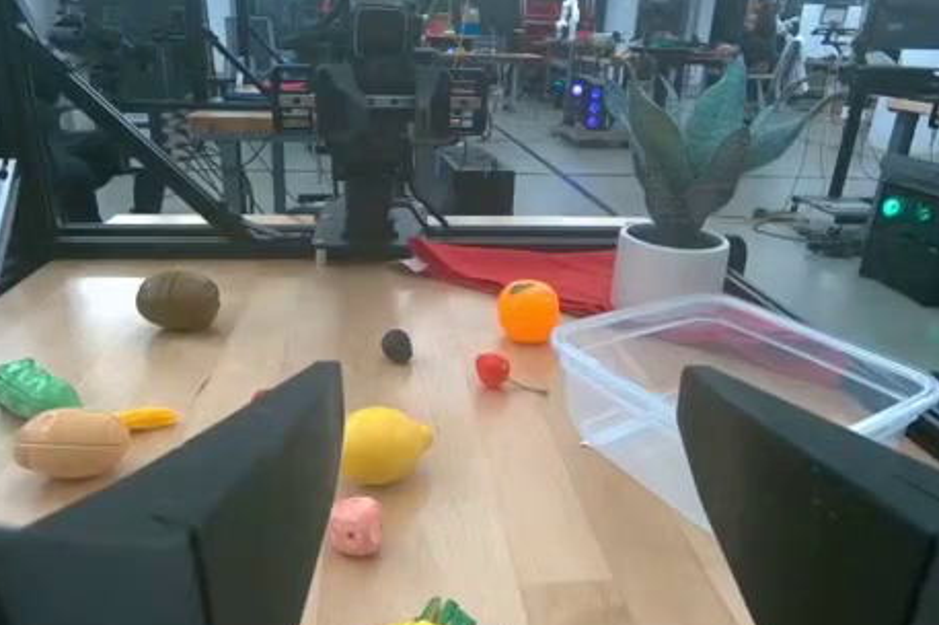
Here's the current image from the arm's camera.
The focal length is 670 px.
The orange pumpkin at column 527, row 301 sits 55.1 cm from the camera.
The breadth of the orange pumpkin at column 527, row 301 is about 5.1 cm.
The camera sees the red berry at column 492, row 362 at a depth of 48.8 cm.
